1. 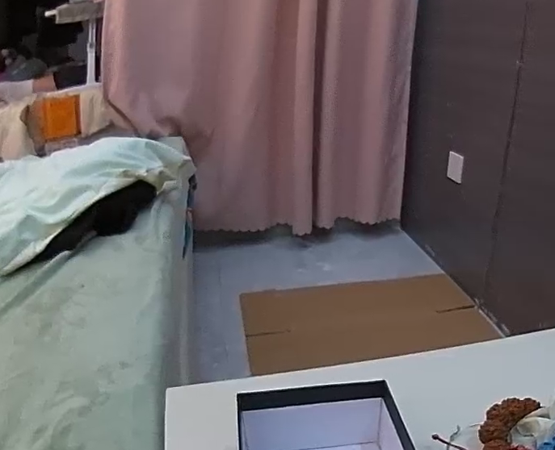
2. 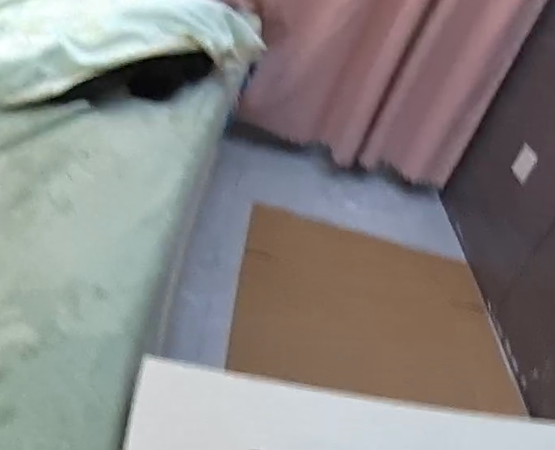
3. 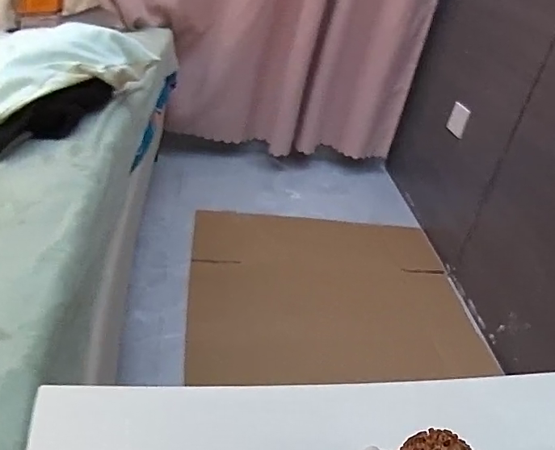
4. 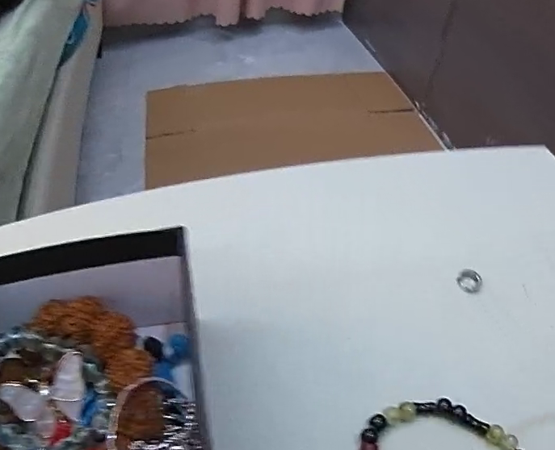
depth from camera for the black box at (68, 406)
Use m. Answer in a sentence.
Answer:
The distance between the lens and the black box at (68, 406) is 0.17 metres.
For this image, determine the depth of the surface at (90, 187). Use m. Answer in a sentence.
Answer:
In camera coordinates, the surface at (90, 187) has a depth of 1.02 metres.
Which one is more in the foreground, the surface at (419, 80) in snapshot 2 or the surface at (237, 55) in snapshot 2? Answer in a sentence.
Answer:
Looking at the surface at (419, 80) in snapshot 2 and the surface at (237, 55) in snapshot 2, the camera sits closer to the surface at (237, 55) in snapshot 2.
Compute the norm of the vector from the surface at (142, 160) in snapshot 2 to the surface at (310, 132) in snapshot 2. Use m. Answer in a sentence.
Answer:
The straight-line distance between the surface at (142, 160) in snapshot 2 and the surface at (310, 132) in snapshot 2 is 1.20 metres.
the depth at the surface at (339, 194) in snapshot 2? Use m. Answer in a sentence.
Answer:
The range from the camera to the surface at (339, 194) in snapshot 2 is 1.59 metres.
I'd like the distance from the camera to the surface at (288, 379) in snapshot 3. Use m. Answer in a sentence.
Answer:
From where the picture was taken, the surface at (288, 379) in snapshot 3 is about 0.92 metres away.
